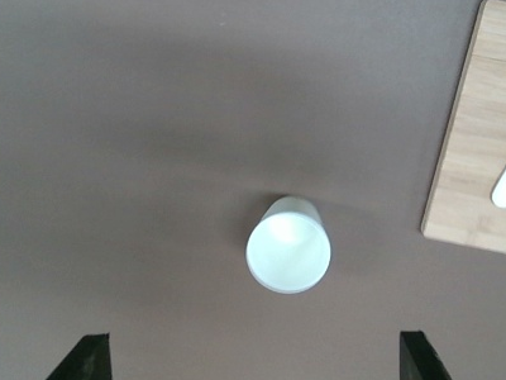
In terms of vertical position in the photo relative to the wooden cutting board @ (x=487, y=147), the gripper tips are further down.
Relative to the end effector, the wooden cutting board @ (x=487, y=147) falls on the right.
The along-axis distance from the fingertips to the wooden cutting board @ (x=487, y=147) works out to 0.320 m.
